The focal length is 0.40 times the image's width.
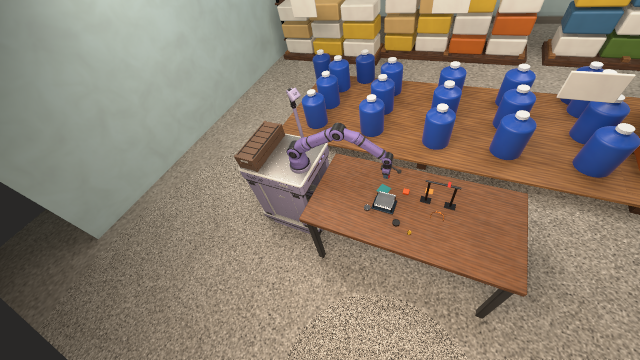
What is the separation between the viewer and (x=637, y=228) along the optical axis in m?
2.499

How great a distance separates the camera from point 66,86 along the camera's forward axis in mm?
2848

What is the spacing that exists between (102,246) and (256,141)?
2.646m

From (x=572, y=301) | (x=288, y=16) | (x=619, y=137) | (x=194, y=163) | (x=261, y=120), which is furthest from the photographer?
(x=288, y=16)

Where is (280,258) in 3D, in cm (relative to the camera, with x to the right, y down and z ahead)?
(-42.8, 85.0, 289.4)

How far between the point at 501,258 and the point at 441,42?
425.7cm

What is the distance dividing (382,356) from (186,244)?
8.009 feet

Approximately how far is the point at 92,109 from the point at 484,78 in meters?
5.490

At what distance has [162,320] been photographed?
2676 mm

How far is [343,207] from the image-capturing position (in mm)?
2224

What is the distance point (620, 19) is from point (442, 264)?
476.0 centimetres

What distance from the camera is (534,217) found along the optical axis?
8.942 ft

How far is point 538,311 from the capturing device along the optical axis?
7.269ft

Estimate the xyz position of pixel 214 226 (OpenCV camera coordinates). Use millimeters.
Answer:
(-1307, 576, 3311)

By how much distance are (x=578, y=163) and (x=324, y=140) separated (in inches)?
107.70

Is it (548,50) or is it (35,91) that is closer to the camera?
(35,91)

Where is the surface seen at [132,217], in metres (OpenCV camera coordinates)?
(-2.547, 0.509, 3.632)

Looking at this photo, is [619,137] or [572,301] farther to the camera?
[619,137]

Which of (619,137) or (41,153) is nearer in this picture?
(619,137)

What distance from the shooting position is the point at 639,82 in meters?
3.692

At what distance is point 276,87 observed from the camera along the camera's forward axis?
5.192 metres

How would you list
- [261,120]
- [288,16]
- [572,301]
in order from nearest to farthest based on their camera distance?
[572,301] < [261,120] < [288,16]

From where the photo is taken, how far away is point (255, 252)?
2.990 meters
